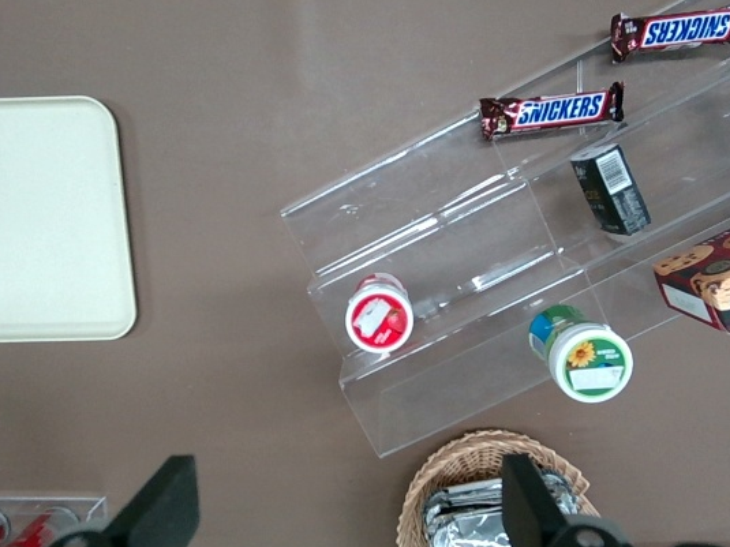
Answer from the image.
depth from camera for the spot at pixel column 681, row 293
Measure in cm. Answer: 38 cm
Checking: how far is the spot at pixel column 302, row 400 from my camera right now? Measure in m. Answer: 0.60 m
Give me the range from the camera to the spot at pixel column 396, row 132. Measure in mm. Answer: 540 mm
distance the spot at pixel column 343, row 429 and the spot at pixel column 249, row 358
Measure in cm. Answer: 13 cm
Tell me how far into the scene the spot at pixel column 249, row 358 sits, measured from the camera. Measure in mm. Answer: 594 mm
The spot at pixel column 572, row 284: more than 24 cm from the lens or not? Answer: yes
